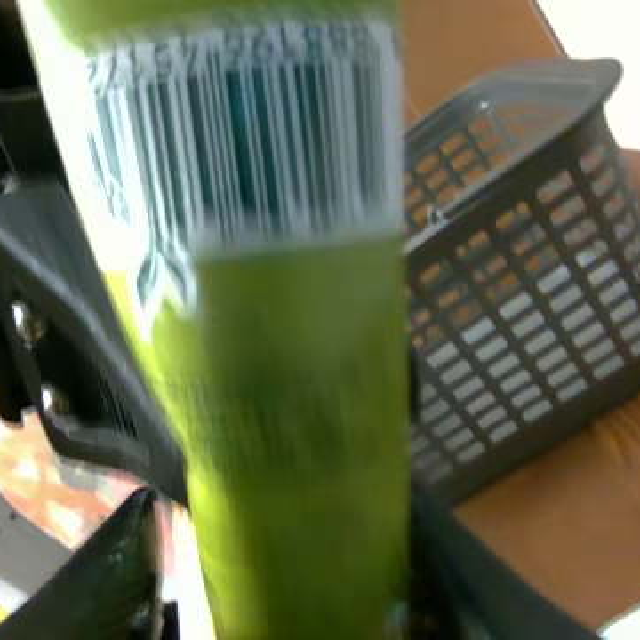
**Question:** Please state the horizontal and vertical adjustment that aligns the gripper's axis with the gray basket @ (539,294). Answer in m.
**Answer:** Right: 0.23 meters, down: 0.11 meters

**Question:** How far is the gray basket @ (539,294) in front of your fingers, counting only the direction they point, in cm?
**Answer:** 37 centimeters

